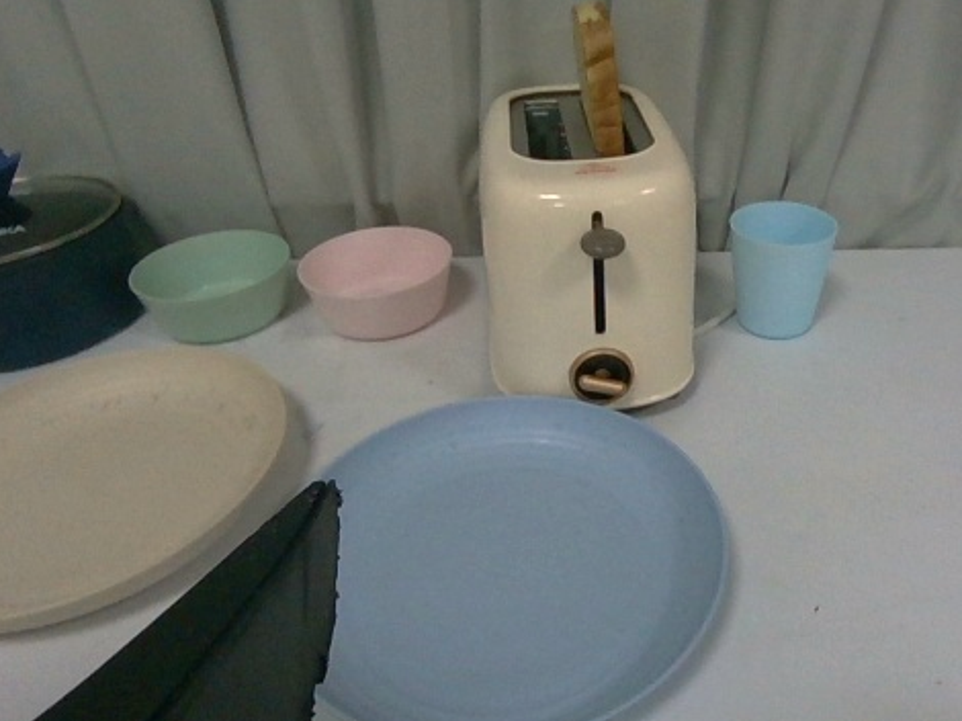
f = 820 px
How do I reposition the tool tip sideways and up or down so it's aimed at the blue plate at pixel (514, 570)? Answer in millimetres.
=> 39 to the left and 258 down
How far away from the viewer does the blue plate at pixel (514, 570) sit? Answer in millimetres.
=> 418
